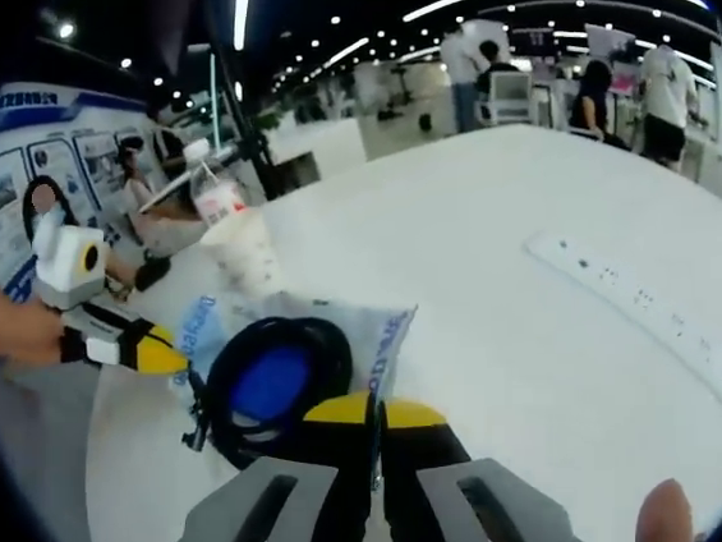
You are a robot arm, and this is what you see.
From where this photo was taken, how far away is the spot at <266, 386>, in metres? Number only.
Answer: 0.155
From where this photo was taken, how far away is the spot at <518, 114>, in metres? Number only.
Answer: 1.874
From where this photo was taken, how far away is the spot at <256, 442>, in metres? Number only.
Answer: 0.125
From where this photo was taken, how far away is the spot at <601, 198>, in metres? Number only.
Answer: 0.259
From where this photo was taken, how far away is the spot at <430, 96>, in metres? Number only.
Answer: 4.067
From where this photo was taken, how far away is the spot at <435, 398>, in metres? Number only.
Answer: 0.146
